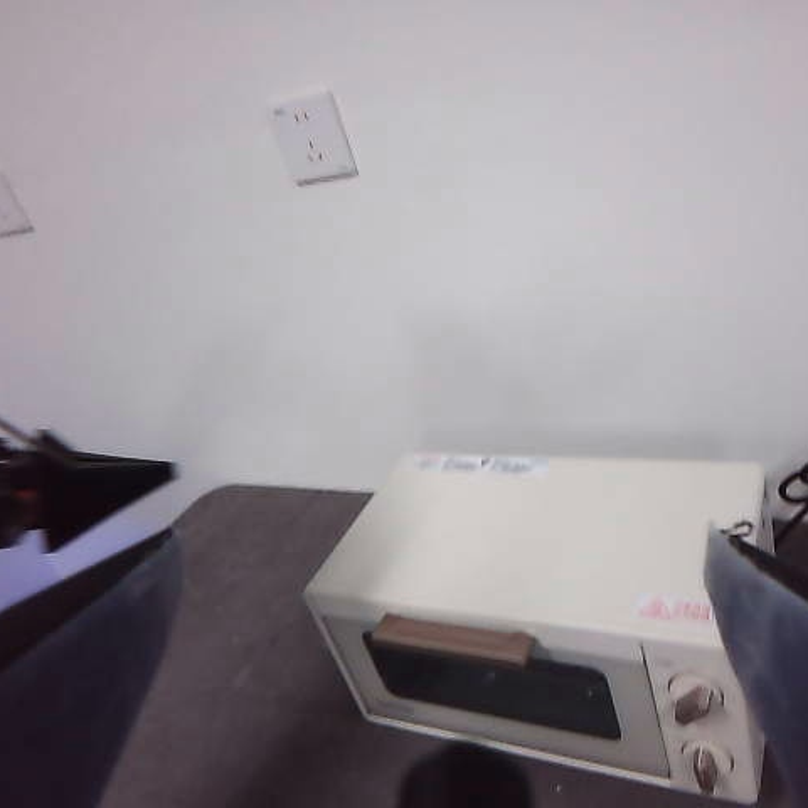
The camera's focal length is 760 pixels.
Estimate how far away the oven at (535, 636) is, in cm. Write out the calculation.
Physical size ≈ 26.3 cm
Opposite edges: (530, 756), (543, 458)
Size in pixels = √((543 − 530)² + (756 − 458)²) = 298 px
Distance = focal length × physical size ÷ size in pixels = 760 × 26.3 ÷ 298 = 67.1 cm
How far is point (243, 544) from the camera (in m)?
1.10
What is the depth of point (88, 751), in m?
0.09
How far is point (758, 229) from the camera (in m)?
0.72
